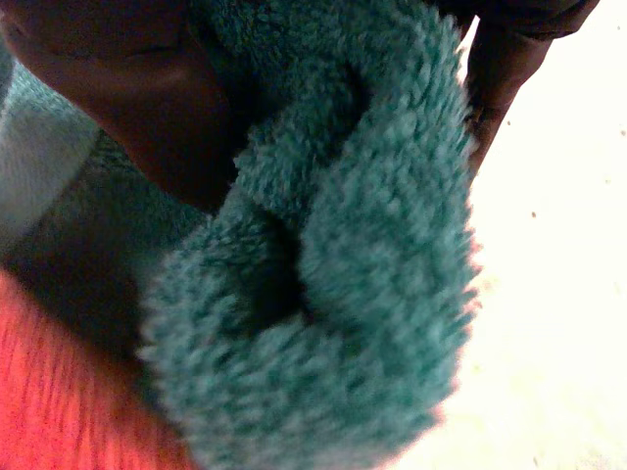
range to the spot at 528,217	51.2 centimetres
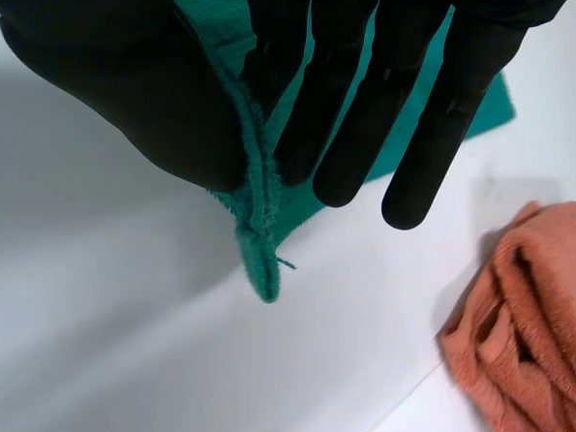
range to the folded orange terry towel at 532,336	28.5 centimetres
